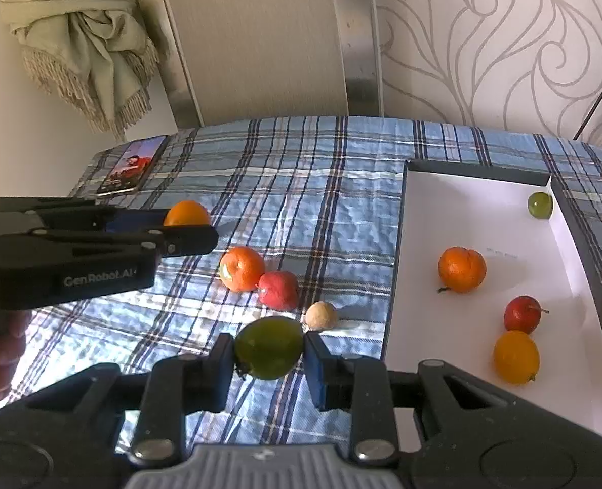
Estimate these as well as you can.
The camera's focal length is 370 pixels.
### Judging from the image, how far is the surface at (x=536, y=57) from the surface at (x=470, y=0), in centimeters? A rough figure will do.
They're about 15 centimeters apart.

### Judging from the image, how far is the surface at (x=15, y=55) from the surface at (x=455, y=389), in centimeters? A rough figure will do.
They're about 70 centimeters apart.

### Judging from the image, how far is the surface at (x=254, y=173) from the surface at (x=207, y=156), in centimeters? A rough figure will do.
They're about 10 centimeters apart.

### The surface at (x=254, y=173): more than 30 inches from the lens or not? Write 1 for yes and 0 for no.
0

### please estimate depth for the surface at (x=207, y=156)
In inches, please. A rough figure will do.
Around 21 inches.

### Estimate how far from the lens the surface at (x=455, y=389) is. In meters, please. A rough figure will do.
That's 0.08 meters.

